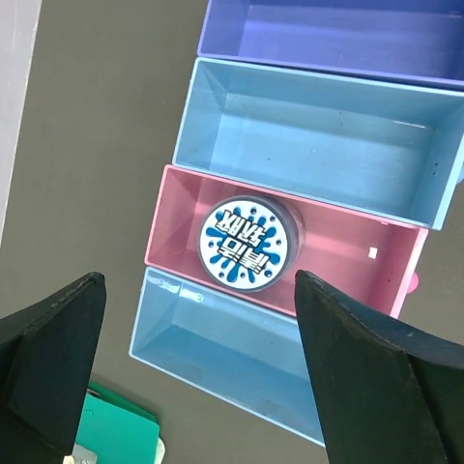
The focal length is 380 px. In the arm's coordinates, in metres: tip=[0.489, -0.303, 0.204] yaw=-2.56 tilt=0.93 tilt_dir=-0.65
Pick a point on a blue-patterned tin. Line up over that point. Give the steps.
Blue-patterned tin: at (248, 244)
Spot straight below the gripper: (264, 260)
Error right in the image ≈ -0.010 m
Error up in the image ≈ 0.010 m
Image right, in the arm's axes = (cos(yaw), sin(yaw)) = (cos(-2.56), sin(-2.56)) = (-0.836, -0.549)
Image up, in the arm's axes = (-sin(yaw), cos(yaw)) = (0.549, -0.836)
Move = error right × image right + error up × image up = -0.010 × (-0.836, -0.549) + 0.010 × (0.549, -0.836) = (0.014, -0.003) m
Target = tip + move = (0.489, -0.303) + (0.014, -0.003) = (0.503, -0.306) m
Length of the move = √(0.014² + (-0.003)²) = 0.014 m
Lined up before moving (within 0.02 m)? 0.014 < 0.02, so yes
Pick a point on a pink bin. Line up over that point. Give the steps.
Pink bin: at (345, 254)
Spot straight below the gripper: (264, 260)
Error right in the image ≈ 0.043 m
Error up in the image ≈ 0.000 m
Image right, in the arm's axes = (cos(yaw), sin(yaw)) = (cos(-2.56), sin(-2.56)) = (-0.836, -0.549)
Image up, in the arm's axes = (-sin(yaw), cos(yaw)) = (0.549, -0.836)
Move = error right × image right + error up × image up = 0.043 × (-0.836, -0.549) + 0.000 × (0.549, -0.836) = (-0.036, -0.024) m
Target = tip + move = (0.489, -0.303) + (-0.036, -0.024) = (0.453, -0.327) m
Length of the move = √((-0.036)² + (-0.024)²) = 0.043 m
Lined up before moving (within 0.02 m)? 0.043 ≥ 0.02, so no
